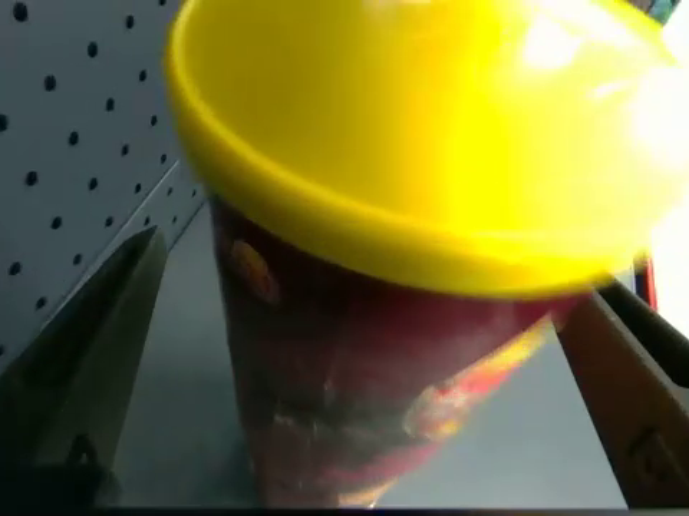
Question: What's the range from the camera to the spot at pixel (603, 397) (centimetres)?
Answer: The spot at pixel (603, 397) sits about 9.9 centimetres away.

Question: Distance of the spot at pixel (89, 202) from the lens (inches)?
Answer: 8.1 inches, roughly.

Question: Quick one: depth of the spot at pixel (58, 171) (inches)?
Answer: Its depth is about 7.2 inches.

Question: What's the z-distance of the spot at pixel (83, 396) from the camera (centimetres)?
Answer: 7.6 centimetres or so.

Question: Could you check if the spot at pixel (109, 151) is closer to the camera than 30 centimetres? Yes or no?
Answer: Yes

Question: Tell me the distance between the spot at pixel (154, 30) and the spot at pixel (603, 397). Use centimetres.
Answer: My estimate is 23.4 centimetres.

